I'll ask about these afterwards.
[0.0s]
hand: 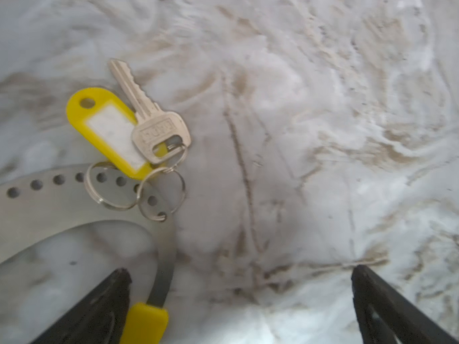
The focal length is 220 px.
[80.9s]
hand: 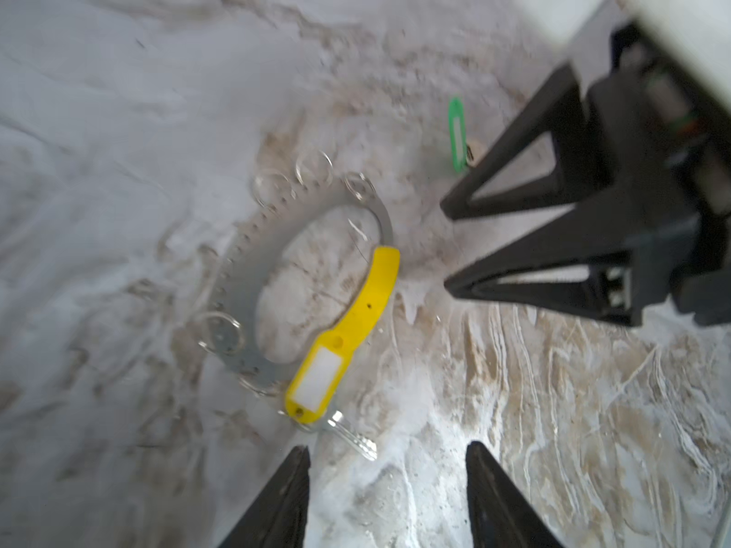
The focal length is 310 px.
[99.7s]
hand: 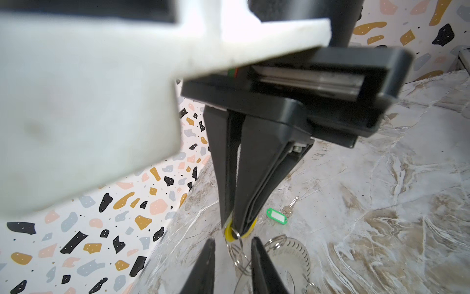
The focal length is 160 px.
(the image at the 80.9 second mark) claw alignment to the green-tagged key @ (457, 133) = right by 0.056 meters, then up by 0.083 meters
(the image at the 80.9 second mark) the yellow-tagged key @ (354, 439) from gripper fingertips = 0.081 meters
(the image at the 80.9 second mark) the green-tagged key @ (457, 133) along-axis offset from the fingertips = 0.188 meters
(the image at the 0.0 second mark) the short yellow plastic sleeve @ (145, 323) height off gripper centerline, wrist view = down by 0.012 meters
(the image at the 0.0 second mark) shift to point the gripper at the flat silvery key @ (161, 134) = left by 0.036 meters, then up by 0.047 meters
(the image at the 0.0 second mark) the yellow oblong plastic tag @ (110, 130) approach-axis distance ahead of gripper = 0.035 meters
